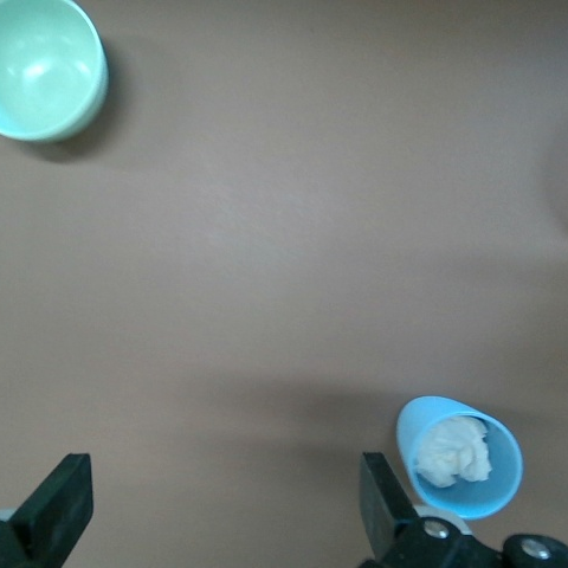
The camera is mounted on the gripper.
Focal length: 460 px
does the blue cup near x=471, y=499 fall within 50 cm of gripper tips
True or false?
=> True
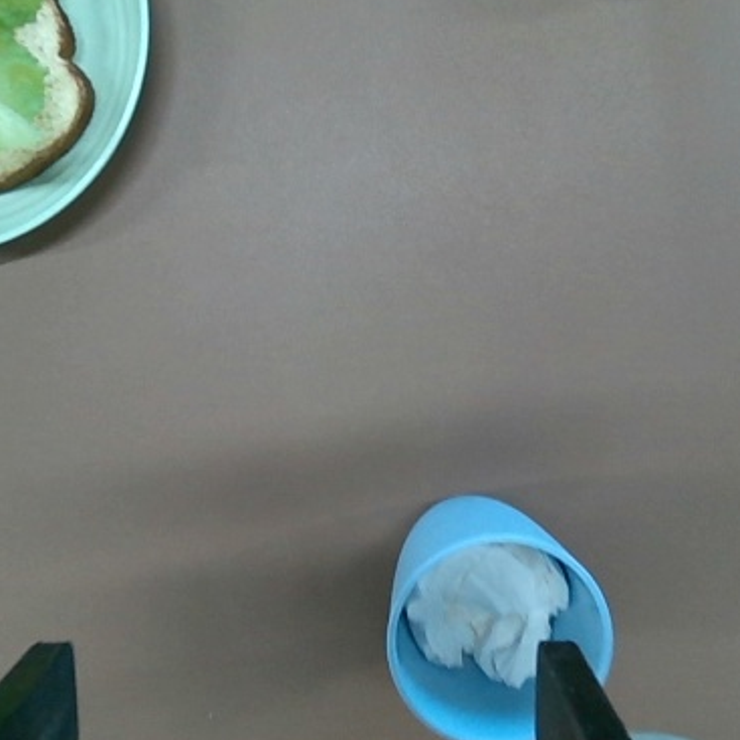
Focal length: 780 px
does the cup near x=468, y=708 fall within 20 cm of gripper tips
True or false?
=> True
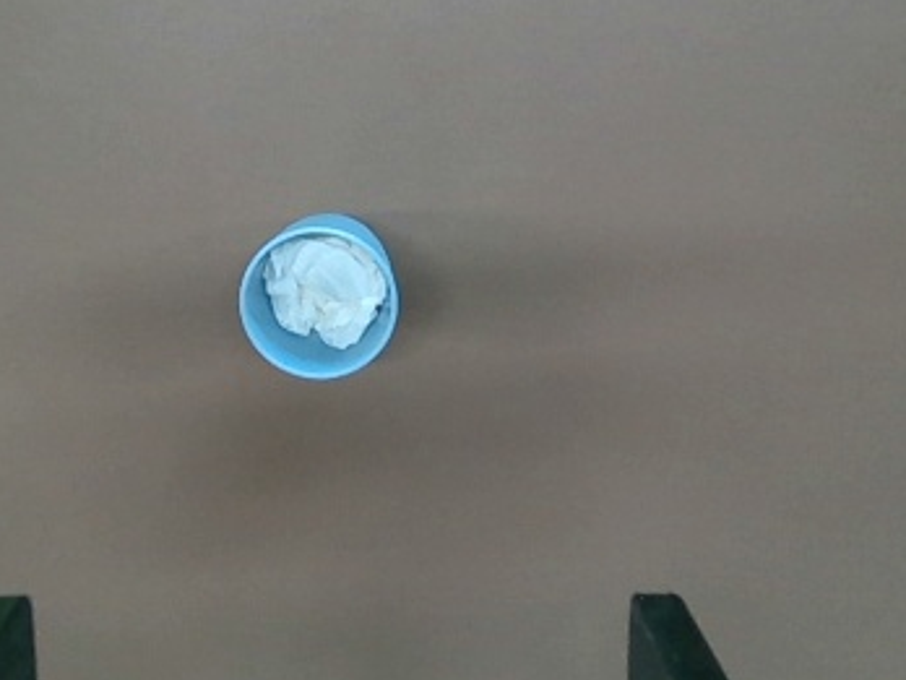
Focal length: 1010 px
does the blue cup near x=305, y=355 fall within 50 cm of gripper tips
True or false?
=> True
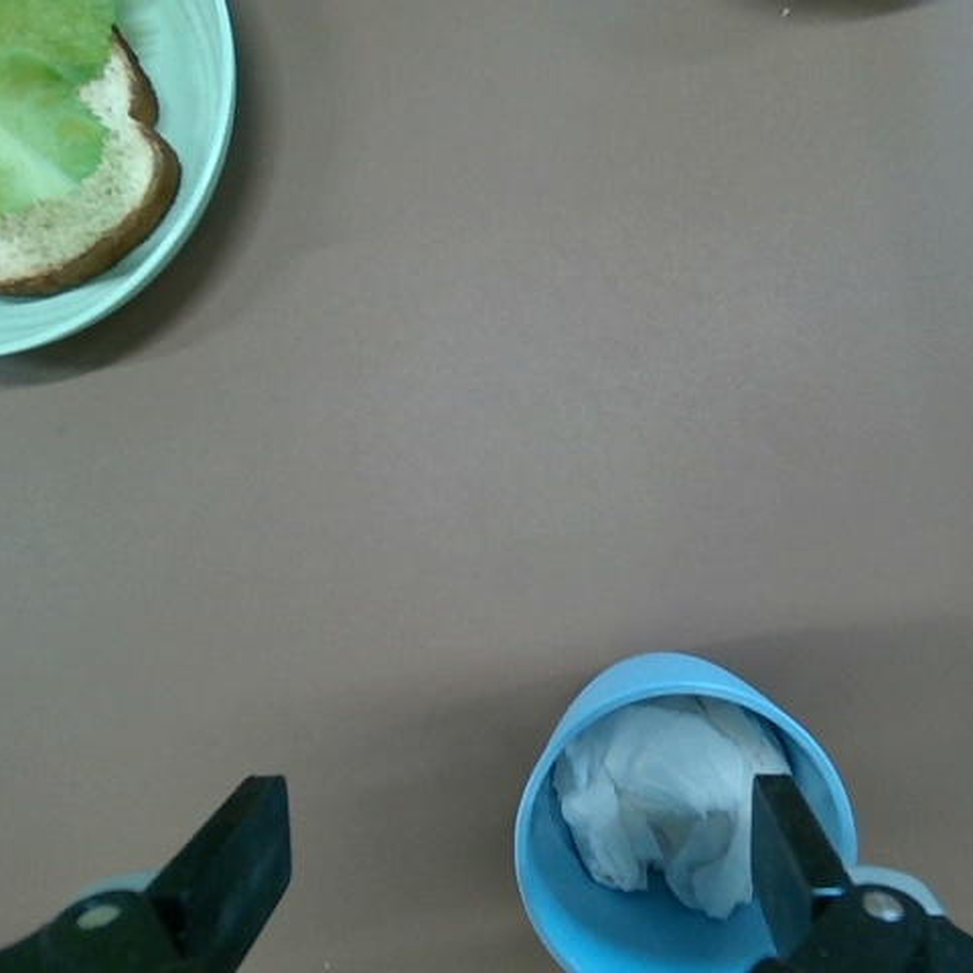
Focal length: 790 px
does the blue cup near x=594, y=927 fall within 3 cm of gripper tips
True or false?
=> False
